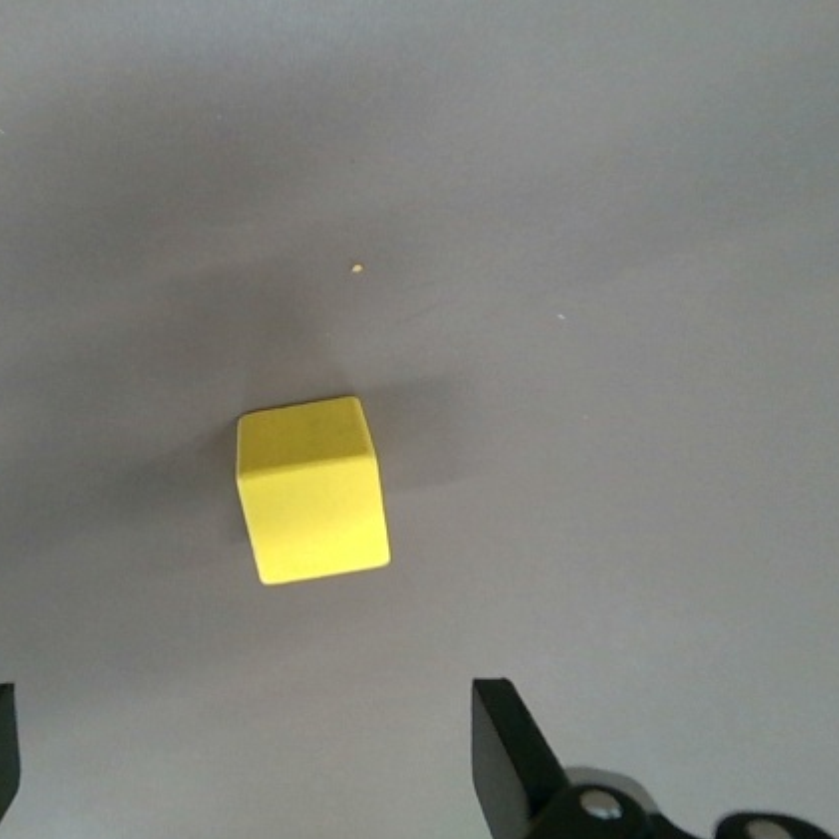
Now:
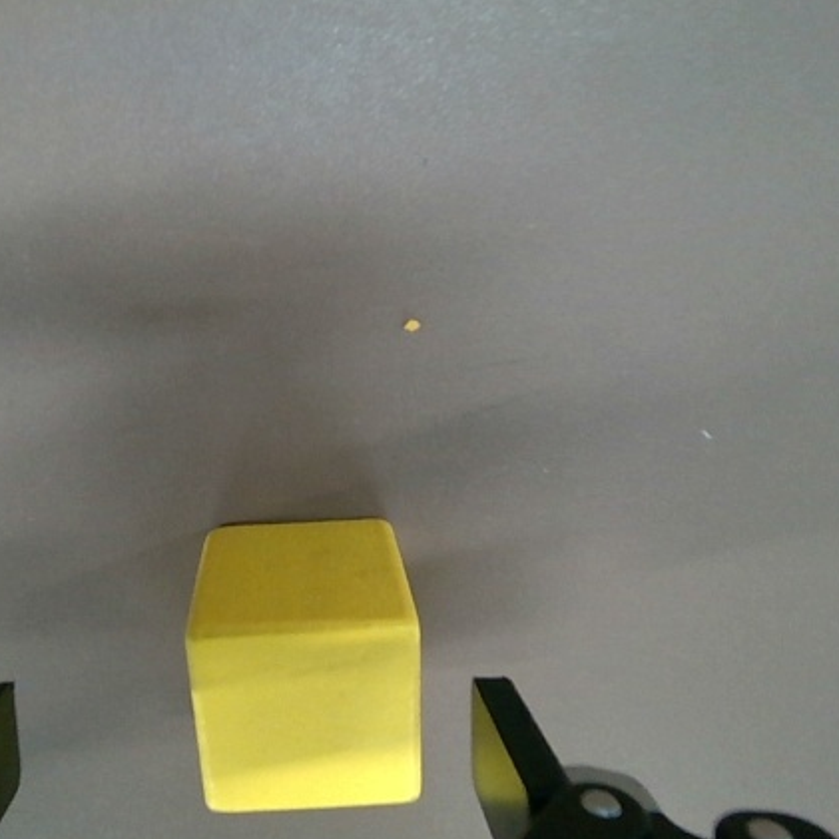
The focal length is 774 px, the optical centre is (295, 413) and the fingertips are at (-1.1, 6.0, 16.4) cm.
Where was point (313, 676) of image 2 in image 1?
[316, 495]
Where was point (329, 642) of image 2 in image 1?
[323, 473]
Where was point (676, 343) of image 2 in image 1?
[534, 259]
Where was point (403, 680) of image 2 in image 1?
[372, 491]
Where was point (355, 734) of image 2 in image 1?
[347, 527]
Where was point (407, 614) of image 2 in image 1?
[369, 452]
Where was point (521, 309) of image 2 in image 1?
[428, 250]
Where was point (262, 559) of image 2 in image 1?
[276, 430]
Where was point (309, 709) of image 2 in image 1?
[317, 515]
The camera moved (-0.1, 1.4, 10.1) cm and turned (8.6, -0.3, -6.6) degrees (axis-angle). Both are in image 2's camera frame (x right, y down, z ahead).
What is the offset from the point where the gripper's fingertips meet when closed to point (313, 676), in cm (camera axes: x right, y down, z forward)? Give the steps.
Match in image 1: (316, 495)
Lens distortion: small
Without the rotation = (316, 495) rotated by (-8.6, 0.3, 6.6) degrees = (304, 617)
Shift in y = 617 - 676 = -59 px
Pixels from centre = 617 - 413 = 204 px
Depth = (focal length × move down - pixels from centre × move ahead) / shift = (774 × 1.4 - 204 × 10.1) / (-59) = (1083.6 - 2060.4) / (-59) = -976.8 / (-59) = 16.6 cm
Right of the camera = (x - centre x) × depth / focal length = (313 - 295) × 16.6 / 774 = 0.4 cm
Down from the camera = (y - centre y) × depth / focal length = (676 - 413) × 16.6 / 774 = 5.6 cm
Offset = (right, down, depth) - fingertips = (0.4, 5.6, 16.6) - (-1.1, 6.0, 16.4) = (1.5, -0.4, 0.2) cm
Is that point where the fingertips would close? yes
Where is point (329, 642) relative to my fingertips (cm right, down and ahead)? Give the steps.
Match in image 1: (323, 473)
Lens distortion: small
Without the rotation = (323, 473) rotated by (-8.6, 0.3, 6.6) degrees = (314, 595)
Shift in y = 595 - 642 = -47 px
Pixels from centre = 595 - 413 = 182 px
Depth = (focal length × move down - pixels from centre × move ahead) / shift = (774 × 1.4 - 182 × 10.1) / (-47) = (1083.6 - 1838.2) / (-47) = -754.6 / (-47) = 16.1 cm
Right of the camera = (x - centre x) × depth / focal length = (329 - 295) × 16.1 / 774 = 0.7 cm
Down from the camera = (y - centre y) × depth / focal length = (642 - 413) × 16.1 / 774 = 4.8 cm
Offset = (right, down, depth) - fingertips = (0.7, 4.8, 16.1) - (-1.1, 6.0, 16.4) = (1.8, -1.2, -0.3) cm
Is that point where the fingertips would close? maybe
